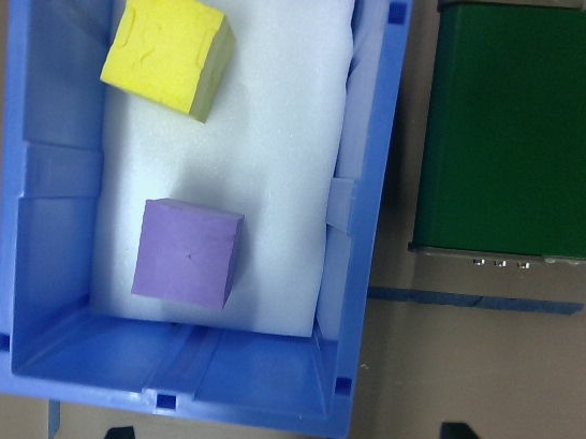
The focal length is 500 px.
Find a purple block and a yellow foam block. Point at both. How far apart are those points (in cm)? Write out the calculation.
Purple block: pixel (189, 240), depth ≈ 31.1 cm
Yellow foam block: pixel (172, 48), depth ≈ 29.6 cm
Difference in the image plane ≈ 11.4 cm
Depth difference = 31.1 − 29.6 = 1.5 cm
Distance = √(difference in the image plane² + depth difference²) = √(11.4² + 1.5²) = 11.5 cm
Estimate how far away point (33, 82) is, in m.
0.284
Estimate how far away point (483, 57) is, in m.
0.305
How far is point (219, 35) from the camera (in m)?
0.303
